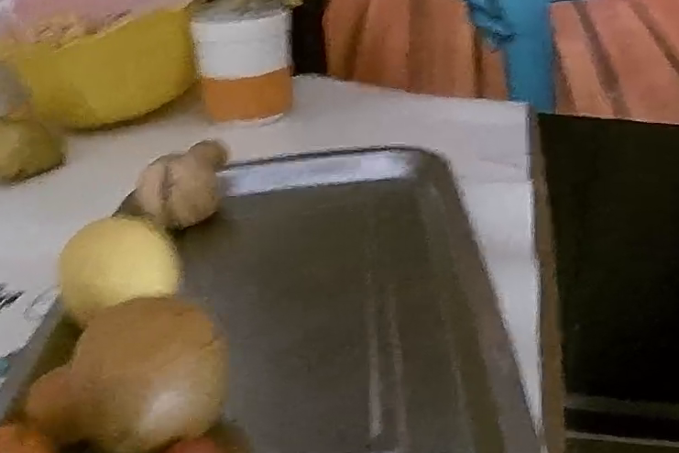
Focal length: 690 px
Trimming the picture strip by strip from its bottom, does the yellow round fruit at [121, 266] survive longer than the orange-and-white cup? No.
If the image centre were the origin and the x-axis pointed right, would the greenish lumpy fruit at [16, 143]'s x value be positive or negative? Negative.
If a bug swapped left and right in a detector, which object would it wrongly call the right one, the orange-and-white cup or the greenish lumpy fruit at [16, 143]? The greenish lumpy fruit.
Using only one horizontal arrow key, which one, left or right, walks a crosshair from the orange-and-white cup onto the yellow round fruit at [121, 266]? Left.
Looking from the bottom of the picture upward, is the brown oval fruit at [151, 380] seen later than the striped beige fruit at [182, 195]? No.
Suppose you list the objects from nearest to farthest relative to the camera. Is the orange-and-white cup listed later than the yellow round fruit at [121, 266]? Yes.
